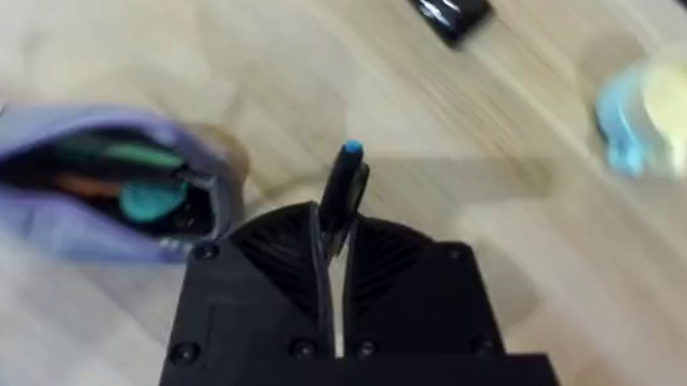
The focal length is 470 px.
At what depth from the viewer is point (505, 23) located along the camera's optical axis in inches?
13.85

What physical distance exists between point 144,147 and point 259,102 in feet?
0.286

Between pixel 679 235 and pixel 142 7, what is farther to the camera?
pixel 679 235

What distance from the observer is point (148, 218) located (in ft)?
0.981

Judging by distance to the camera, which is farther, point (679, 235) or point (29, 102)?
point (679, 235)

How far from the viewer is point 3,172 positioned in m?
0.268

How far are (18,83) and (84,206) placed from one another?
0.142 m

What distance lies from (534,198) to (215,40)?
0.265 m

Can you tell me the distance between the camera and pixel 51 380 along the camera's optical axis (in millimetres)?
350

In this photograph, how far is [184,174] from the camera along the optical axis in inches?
12.24

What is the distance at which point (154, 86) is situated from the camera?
34.3 centimetres

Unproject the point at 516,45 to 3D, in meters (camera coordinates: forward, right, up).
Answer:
(0.353, 0.129, 0.109)

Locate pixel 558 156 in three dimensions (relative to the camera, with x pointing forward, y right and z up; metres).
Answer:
(0.358, 0.161, 0.028)

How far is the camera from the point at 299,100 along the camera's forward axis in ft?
1.141

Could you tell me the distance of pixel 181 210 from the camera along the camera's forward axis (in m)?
0.311

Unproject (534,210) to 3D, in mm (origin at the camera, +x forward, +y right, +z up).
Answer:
(360, 144, -13)

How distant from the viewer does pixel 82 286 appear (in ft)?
1.141

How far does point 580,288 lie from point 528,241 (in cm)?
5.4

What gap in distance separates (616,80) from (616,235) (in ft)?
0.379

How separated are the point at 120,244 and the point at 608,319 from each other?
13.77 inches
